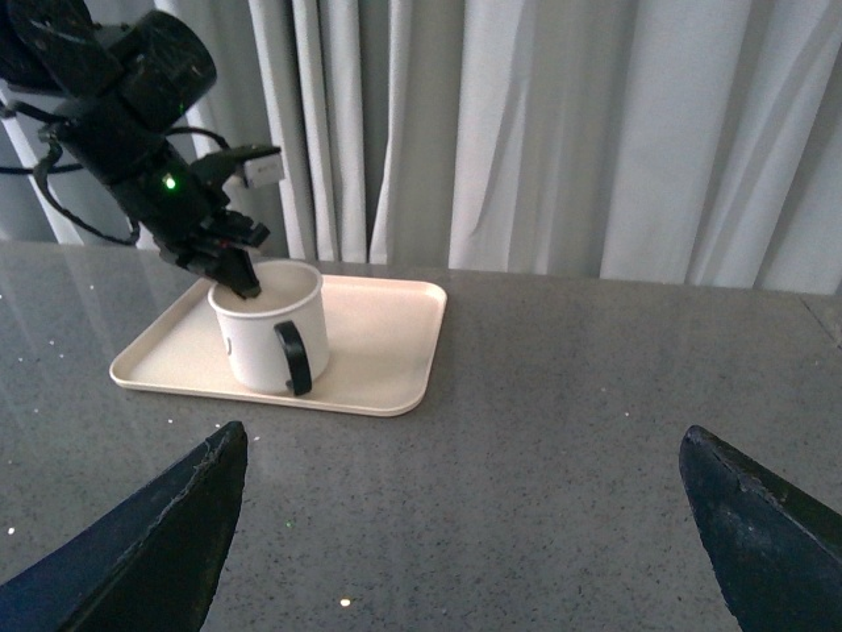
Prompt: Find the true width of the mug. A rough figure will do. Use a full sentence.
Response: The width of the mug is 8 cm.

